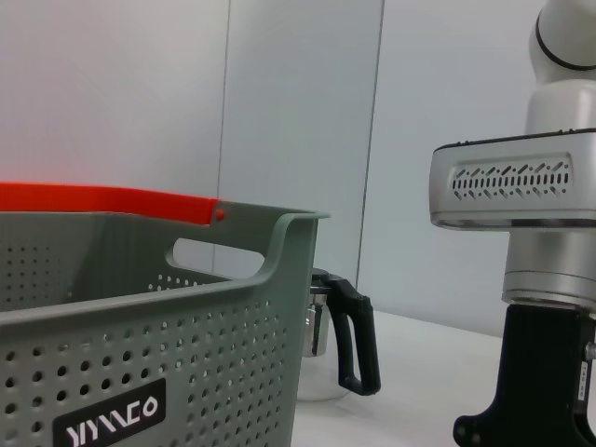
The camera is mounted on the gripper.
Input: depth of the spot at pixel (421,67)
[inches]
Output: Approximately 36.1 in.
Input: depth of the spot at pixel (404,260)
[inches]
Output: Approximately 37.4 in.
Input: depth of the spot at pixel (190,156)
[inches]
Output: Approximately 24.6 in.
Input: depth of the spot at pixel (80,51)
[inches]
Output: Approximately 19.8 in.
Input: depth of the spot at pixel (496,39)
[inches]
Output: Approximately 33.7 in.
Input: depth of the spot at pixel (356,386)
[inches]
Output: Approximately 21.1 in.
